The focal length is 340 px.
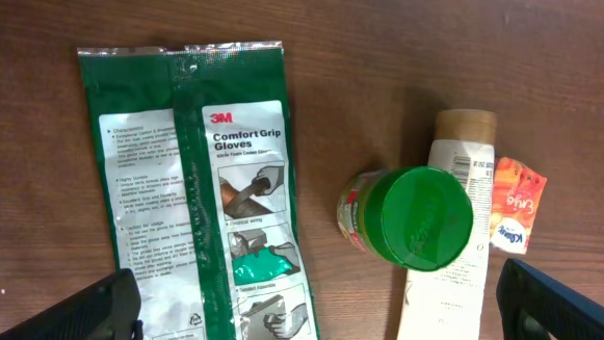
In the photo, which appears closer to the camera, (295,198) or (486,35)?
(295,198)

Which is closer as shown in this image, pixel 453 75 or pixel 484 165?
pixel 484 165

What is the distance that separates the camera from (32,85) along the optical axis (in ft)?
0.783

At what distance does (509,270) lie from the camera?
8.7 centimetres

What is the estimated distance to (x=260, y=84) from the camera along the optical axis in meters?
0.260

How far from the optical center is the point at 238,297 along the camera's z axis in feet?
0.802

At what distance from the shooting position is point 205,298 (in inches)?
9.53

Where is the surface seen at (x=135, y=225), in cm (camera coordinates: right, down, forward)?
(-11.5, 3.8, 23.7)

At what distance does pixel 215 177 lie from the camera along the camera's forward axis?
0.246 metres

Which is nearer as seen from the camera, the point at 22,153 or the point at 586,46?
the point at 22,153

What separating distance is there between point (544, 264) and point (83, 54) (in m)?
0.437

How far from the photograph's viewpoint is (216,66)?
25.3 centimetres

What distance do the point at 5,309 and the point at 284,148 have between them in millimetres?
215

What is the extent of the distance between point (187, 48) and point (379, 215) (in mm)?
183

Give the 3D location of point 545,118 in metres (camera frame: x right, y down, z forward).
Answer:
(0.251, -0.054, 0.339)

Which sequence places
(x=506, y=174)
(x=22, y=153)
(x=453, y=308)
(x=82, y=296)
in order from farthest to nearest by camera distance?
1. (x=506, y=174)
2. (x=453, y=308)
3. (x=22, y=153)
4. (x=82, y=296)

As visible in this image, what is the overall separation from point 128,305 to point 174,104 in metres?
0.184

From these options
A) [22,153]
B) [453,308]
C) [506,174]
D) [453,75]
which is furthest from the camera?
[453,75]

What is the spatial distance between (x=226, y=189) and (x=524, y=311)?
0.200 meters

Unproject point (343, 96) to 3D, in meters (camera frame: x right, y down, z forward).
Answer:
(0.036, -0.064, 0.290)

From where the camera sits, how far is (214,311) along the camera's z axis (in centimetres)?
24.2

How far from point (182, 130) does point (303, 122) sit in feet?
0.311

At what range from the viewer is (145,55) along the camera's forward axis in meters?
0.243
